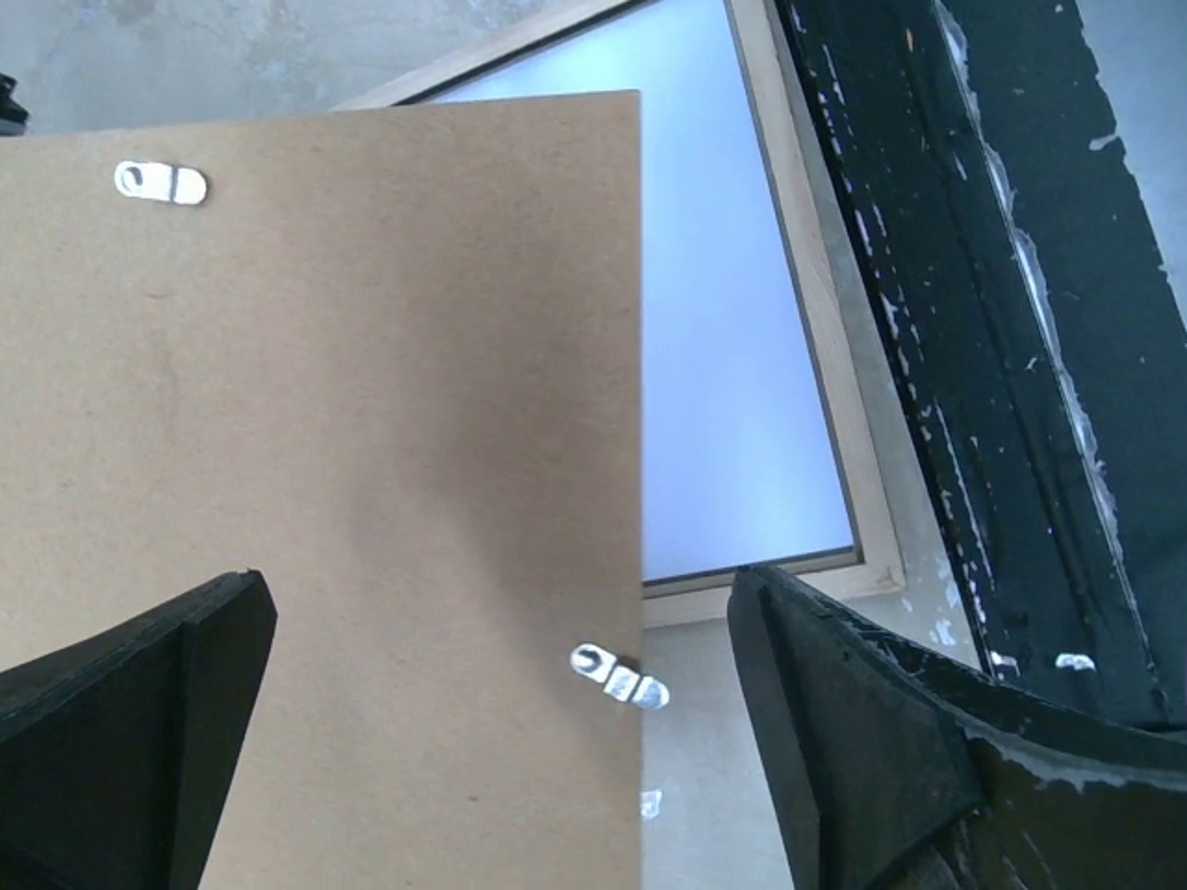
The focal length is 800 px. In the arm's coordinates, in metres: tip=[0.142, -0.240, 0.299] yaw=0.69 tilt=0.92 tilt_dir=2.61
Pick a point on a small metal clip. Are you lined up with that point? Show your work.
Small metal clip: pixel (153, 180)
Where the gripper would land, going straight down: (560, 569)
Error right in the picture ~ -0.086 m
Error up in the picture ~ 0.086 m
Picture right, in the arm's axes = (cos(yaw), sin(yaw)) = (cos(0.69), sin(0.69)) = (0.771, 0.637)
Picture up, in the arm's axes = (-sin(yaw), cos(yaw)) = (-0.637, 0.771)
Move = error right * picture right + error up * picture up = -0.086 * (0.771, 0.637) + 0.086 * (-0.637, 0.771) = (-0.121, 0.012) m
New position = tip + move = (0.142, -0.240) + (-0.121, 0.012) = (0.021, -0.228) m
Length of the move = sqrt((-0.121)**2 + 0.012**2) = 0.122 m
Lined up (within 0.02 m)? 0.122 >= 0.02, so no
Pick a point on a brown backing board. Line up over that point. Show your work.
Brown backing board: pixel (119, 397)
Where the gripper would land, going straight down: (560, 569)
Error right in the picture ~ -0.103 m
Error up in the picture ~ 0.038 m
Picture right, in the arm's axes = (cos(yaw), sin(yaw)) = (cos(0.69), sin(0.69)) = (0.771, 0.637)
Picture up, in the arm's axes = (-sin(yaw), cos(yaw)) = (-0.637, 0.771)
Move = error right * picture right + error up * picture up = -0.103 * (0.771, 0.637) + 0.038 * (-0.637, 0.771) = (-0.104, -0.036) m
New position = tip + move = (0.142, -0.240) + (-0.104, -0.036) = (0.038, -0.276) m
Length of the move = sqrt((-0.104)**2 + (-0.036)**2) = 0.110 m
Lined up to begin with (within 0.02 m)? 0.110 >= 0.02, so no
